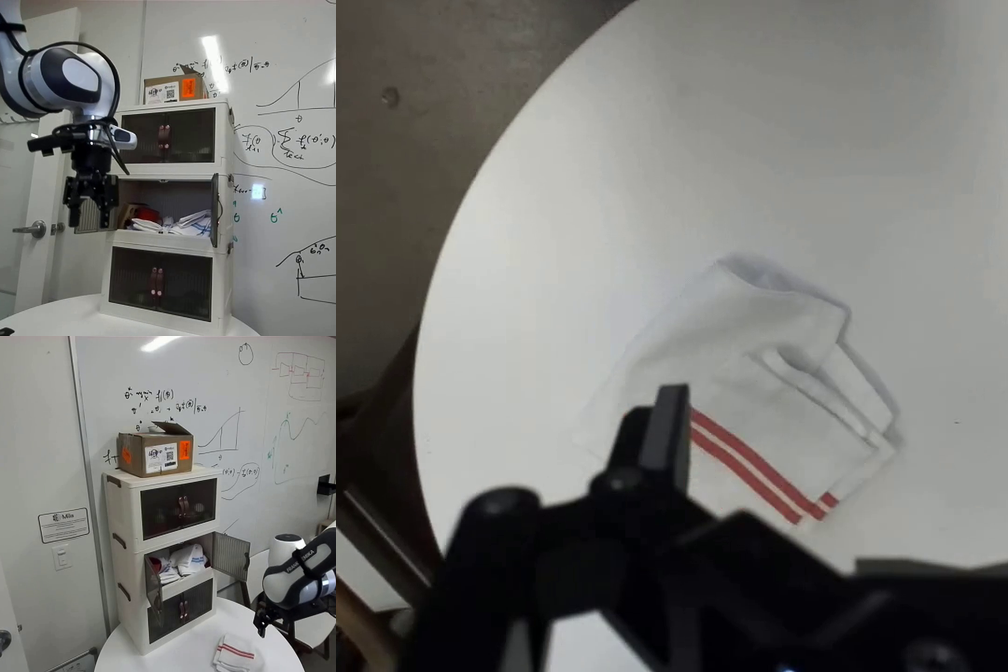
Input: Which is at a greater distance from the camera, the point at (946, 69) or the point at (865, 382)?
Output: the point at (865, 382)
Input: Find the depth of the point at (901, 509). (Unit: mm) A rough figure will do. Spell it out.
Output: five hundred sixty-five millimetres
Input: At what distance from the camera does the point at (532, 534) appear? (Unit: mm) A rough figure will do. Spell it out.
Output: one hundred three millimetres
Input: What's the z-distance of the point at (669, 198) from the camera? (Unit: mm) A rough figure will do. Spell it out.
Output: four hundred ninety-eight millimetres
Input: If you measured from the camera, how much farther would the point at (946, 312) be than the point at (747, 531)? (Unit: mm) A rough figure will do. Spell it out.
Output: four hundred six millimetres
